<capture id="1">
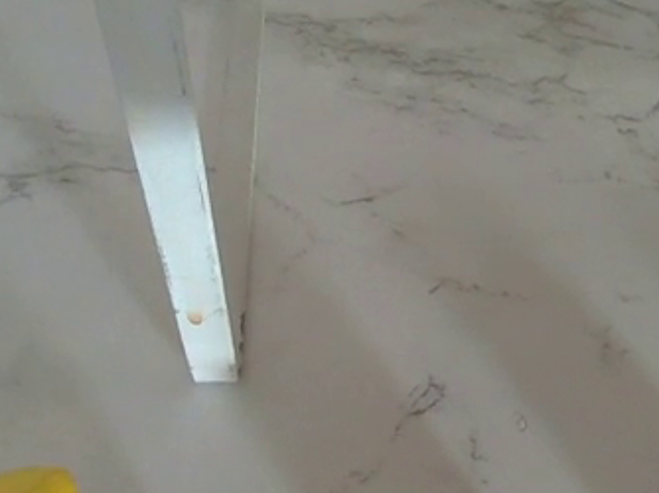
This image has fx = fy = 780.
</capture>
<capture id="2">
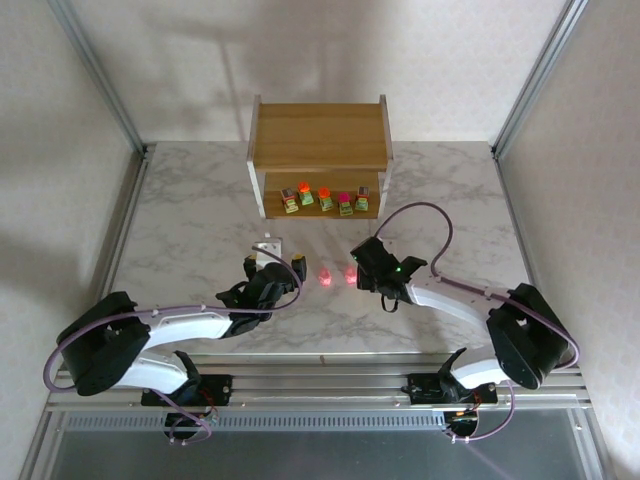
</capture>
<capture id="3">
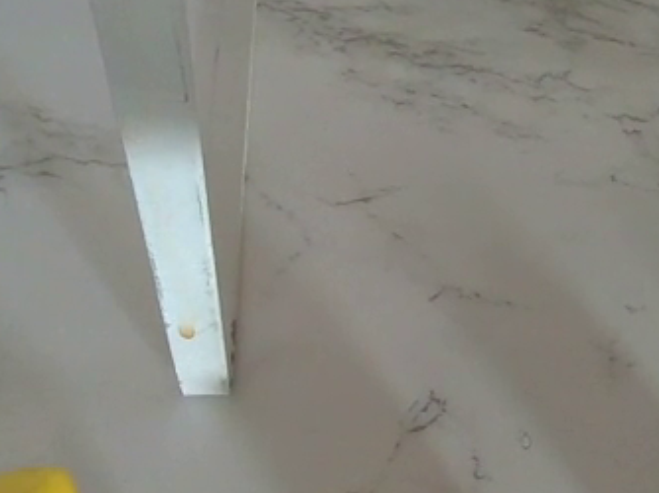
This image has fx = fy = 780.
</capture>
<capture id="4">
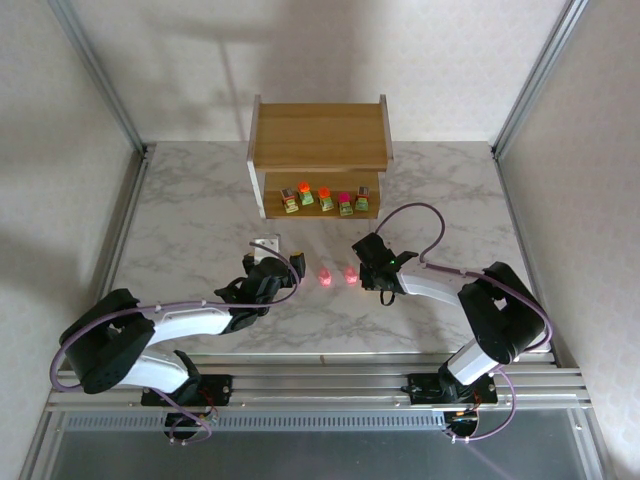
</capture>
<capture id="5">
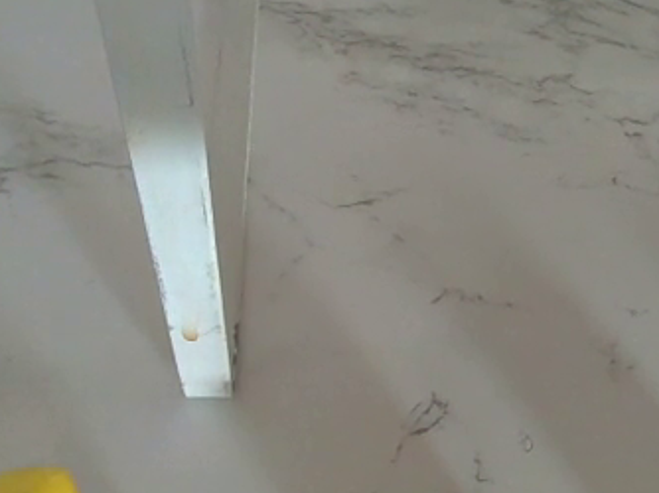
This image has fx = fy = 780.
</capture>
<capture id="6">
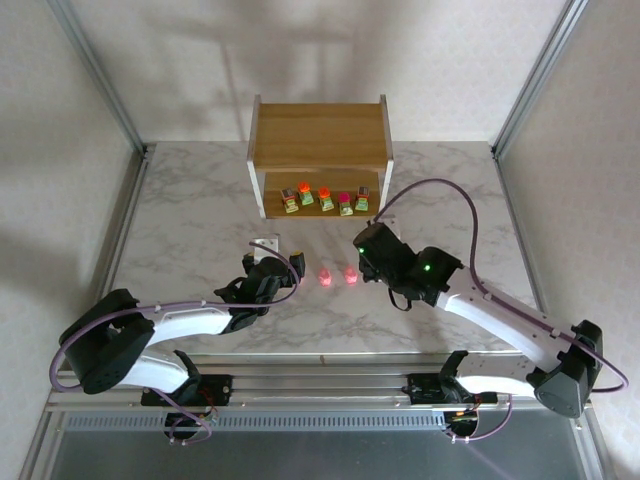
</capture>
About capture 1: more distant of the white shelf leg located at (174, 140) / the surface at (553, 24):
surface at (553, 24)
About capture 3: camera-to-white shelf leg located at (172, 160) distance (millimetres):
129
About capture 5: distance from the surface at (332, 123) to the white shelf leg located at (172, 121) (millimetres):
140
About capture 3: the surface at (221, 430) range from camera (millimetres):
195
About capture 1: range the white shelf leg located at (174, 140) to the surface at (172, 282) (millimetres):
42
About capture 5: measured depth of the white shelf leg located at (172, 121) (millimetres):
122
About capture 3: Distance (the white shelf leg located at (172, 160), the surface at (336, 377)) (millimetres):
94
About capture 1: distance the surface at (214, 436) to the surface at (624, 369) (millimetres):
117
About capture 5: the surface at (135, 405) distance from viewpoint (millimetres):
198
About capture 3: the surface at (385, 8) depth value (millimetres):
291
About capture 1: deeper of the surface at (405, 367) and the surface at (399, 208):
surface at (399, 208)
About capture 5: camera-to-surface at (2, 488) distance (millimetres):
88
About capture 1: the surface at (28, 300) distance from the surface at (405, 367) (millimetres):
107
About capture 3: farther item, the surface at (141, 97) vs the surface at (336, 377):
surface at (336, 377)
